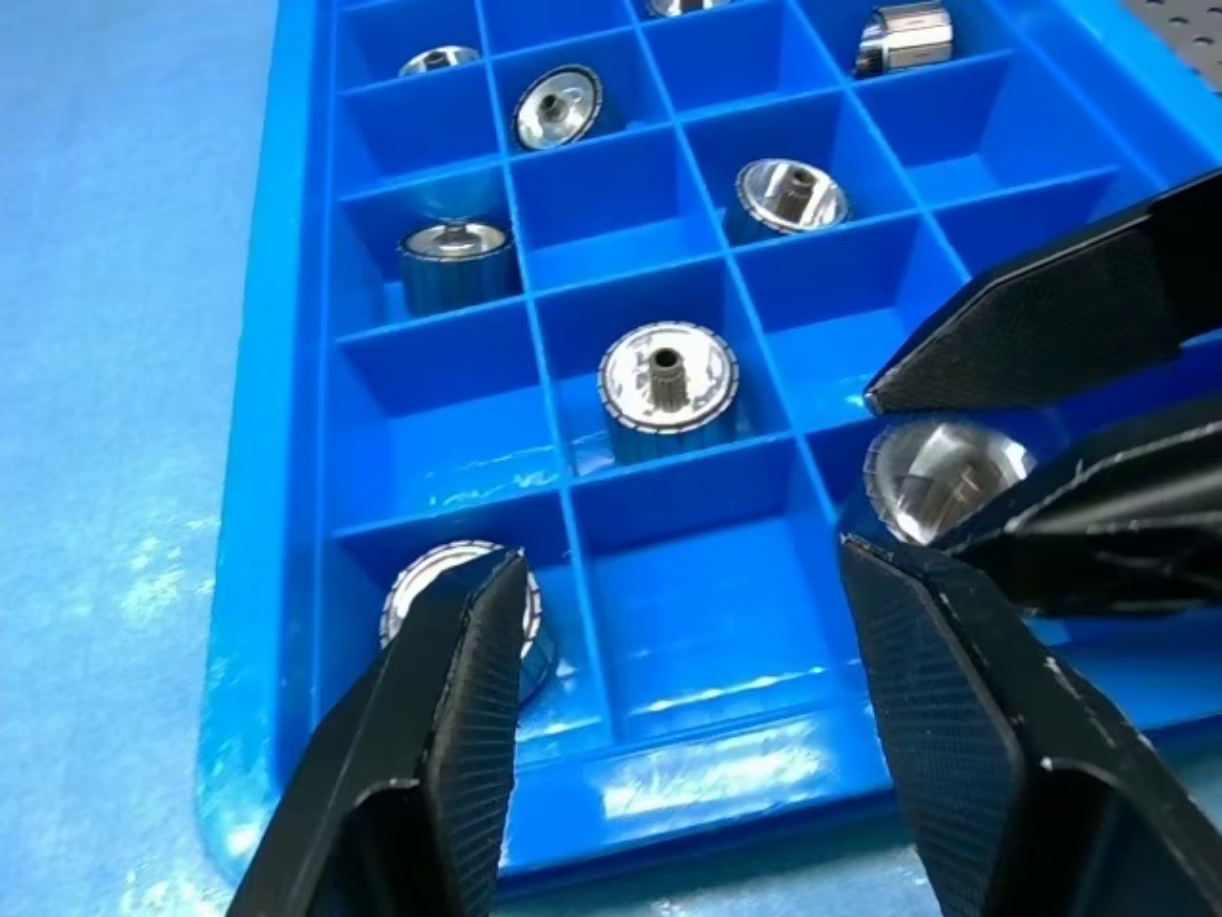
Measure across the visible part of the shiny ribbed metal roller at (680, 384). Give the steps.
True span ≈ 3.3 cm
Edges: (603, 401), (737, 372)
Apparent span = sqrt((737 - 603)^2 + (401 - 372)^2) = 137 px
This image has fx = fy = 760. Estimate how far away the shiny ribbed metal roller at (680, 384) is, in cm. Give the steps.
Depth = focal length * true span / apparent span = 760 * 3.3 / 137 = 18.3 cm
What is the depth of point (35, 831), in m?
0.173
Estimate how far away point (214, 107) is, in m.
0.323
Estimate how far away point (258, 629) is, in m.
0.130
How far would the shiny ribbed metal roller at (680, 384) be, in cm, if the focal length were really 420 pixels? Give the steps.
Depth = focal length * true span / apparent span = 420 * 3.3 / 137 = 10.1 cm
